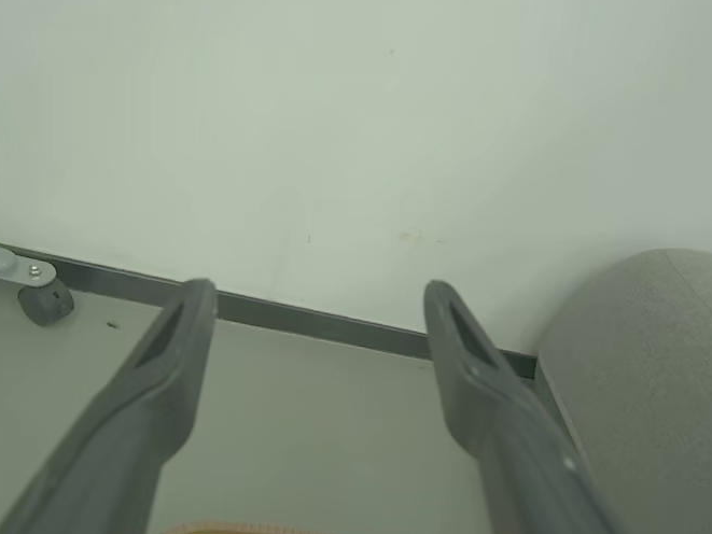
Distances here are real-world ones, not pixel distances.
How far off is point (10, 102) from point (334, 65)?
1.243ft

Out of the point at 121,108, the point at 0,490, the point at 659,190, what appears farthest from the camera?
the point at 659,190

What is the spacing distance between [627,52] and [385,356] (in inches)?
20.68

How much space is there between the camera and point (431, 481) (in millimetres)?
696

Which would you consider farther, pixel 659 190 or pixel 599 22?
pixel 659 190

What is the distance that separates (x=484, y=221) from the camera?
0.718 metres

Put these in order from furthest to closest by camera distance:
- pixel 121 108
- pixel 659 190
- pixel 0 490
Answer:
pixel 659 190
pixel 121 108
pixel 0 490

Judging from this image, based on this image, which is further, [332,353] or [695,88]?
[332,353]

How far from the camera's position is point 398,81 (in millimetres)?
597

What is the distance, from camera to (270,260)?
0.739 meters

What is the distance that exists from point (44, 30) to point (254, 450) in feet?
1.759

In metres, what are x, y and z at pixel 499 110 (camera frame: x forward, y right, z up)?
(0.625, 0.167, 0.182)

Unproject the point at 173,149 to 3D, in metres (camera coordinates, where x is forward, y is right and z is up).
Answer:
(0.628, -0.220, 0.144)

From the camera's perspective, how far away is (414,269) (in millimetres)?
762

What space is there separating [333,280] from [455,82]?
0.316 metres

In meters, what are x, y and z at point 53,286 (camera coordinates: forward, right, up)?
(0.661, -0.398, -0.026)

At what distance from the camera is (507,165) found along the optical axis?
669mm

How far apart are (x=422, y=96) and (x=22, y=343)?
0.584 metres

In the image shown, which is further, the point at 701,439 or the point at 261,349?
the point at 261,349

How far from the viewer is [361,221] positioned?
70.7 cm

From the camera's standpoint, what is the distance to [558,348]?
0.742 metres

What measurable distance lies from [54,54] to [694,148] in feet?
2.489

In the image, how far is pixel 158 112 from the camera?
23.57 inches
